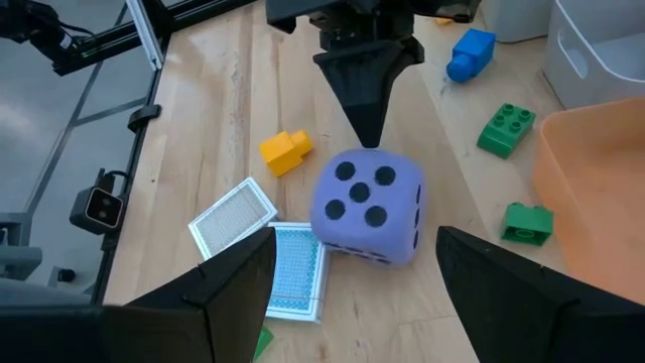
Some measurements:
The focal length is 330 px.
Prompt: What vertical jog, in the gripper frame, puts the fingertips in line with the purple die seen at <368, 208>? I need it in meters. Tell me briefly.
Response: Move the gripper 0.047 meters down.

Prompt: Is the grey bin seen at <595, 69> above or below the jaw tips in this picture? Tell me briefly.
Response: In the picture, the grey bin seen at <595, 69> is above the jaw tips.

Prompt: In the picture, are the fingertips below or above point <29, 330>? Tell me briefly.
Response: In the picture, the fingertips are above point <29, 330>.

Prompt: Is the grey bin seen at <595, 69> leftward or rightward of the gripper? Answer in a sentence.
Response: Compared with the jaws, the grey bin seen at <595, 69> is off to the right.

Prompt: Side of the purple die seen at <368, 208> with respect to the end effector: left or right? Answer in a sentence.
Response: Horizontally, the purple die seen at <368, 208> is offset from the gripper to the right.

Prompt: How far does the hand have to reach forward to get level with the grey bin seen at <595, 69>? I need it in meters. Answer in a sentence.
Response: Along where the gripper points, the separation between its tips and the grey bin seen at <595, 69> is 0.174 meters.

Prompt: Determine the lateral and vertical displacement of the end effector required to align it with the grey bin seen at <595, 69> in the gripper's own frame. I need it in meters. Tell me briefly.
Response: Go 0.203 meters right and 0.051 meters up.

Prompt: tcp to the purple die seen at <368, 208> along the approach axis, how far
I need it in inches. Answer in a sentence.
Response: The fingertips would draw level with the purple die seen at <368, 208> after a forward move of 5.0 inches.

